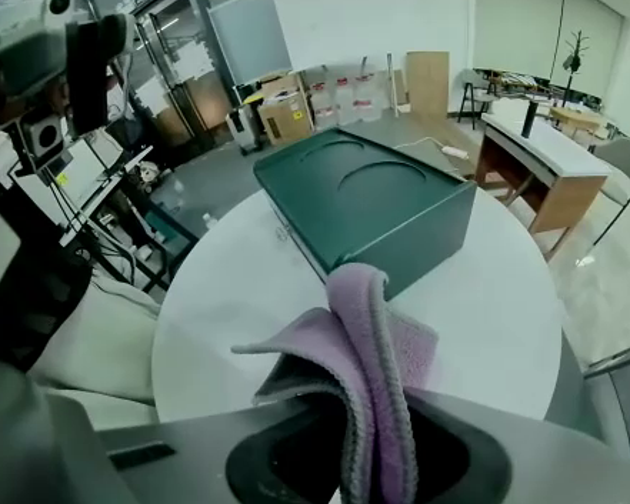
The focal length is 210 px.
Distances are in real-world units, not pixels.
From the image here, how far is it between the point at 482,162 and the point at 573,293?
1.04 m

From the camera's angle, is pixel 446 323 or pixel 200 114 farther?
pixel 200 114

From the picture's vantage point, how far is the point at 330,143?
29.2 cm

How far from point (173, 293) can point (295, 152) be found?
0.895 feet

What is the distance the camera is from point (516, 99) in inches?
72.90

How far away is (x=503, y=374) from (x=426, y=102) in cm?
351.8

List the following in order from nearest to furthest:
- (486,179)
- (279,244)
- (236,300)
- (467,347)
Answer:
(467,347) < (236,300) < (279,244) < (486,179)

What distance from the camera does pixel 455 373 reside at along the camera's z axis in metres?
0.12

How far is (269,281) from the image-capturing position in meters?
0.26

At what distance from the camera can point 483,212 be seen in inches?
8.38

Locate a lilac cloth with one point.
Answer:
[369,356]

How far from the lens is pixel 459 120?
2.44 metres

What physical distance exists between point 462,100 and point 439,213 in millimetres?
3678

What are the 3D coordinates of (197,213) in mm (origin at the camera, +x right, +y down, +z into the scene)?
(-1119, -376, 2053)

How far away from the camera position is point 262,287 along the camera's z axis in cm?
25.3

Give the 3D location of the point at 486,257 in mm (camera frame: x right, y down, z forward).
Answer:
(170, 1, 173)

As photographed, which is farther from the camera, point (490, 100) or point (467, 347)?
point (490, 100)

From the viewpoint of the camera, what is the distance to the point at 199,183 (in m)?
2.58
